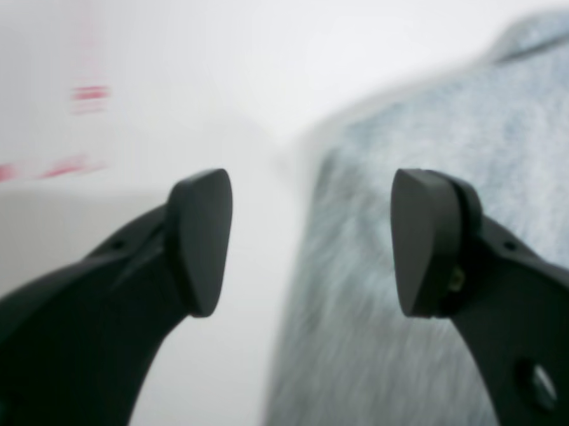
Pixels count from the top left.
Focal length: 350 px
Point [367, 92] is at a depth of 0.184 m.
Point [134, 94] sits 0.193 m from the camera.
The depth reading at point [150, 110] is 0.192 m.
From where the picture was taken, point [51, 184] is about 0.192 m away.
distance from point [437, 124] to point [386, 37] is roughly 0.056 m
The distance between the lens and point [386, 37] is 0.185 m.
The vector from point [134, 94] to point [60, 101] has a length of 0.039 m.
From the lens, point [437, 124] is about 0.179 m away.
